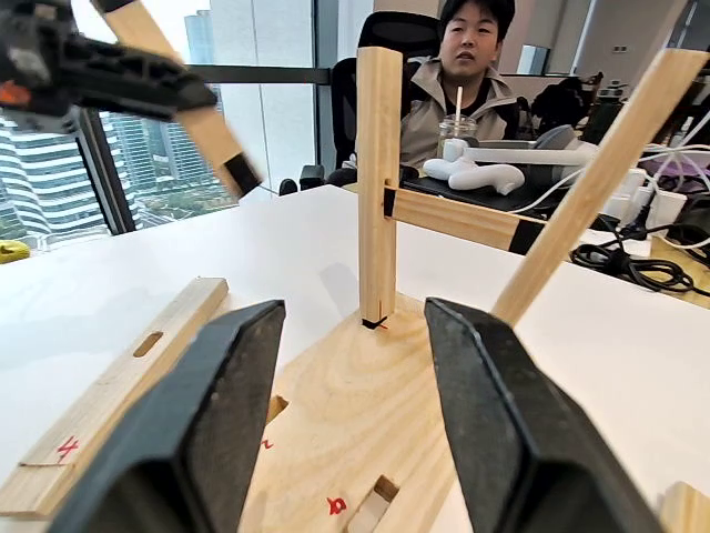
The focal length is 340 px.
Give me the depth of point (458, 307).
88 mm
Which one is closer to the lens, point (321, 347) or point (192, 108), in this image?
point (192, 108)
how about point (376, 476), is it farther than 99 mm from the camera
Write 1 for yes and 0 for no.
1
Would you say point (139, 32) is behind point (391, 365), depth-wise, from the camera's view? Write 1 for yes and 0 for no.
0
Is point (124, 77) out past 400 mm from the camera? Write 1 for yes and 0 for no.
0
If you measured straight from point (458, 307) to point (321, 347) with a ruler, what would you get?
202 mm
